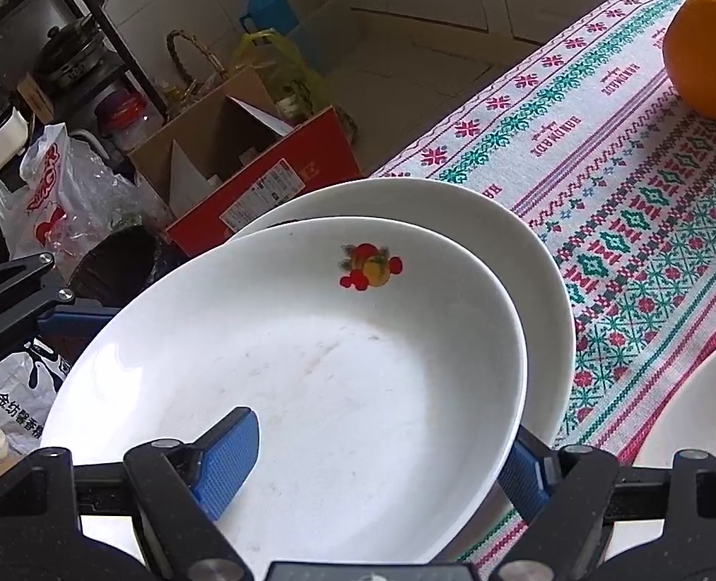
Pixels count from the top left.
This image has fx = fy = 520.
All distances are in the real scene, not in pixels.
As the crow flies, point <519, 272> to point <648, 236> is 3.0 inches.
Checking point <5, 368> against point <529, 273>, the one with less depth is point <529, 273>.
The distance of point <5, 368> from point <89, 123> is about 35.1 inches.
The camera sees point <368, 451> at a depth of 6.2 inches.
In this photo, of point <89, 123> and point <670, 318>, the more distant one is point <89, 123>.
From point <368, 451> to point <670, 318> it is 5.2 inches.
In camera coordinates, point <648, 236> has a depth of 8.4 inches.
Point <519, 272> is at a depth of 7.5 inches.
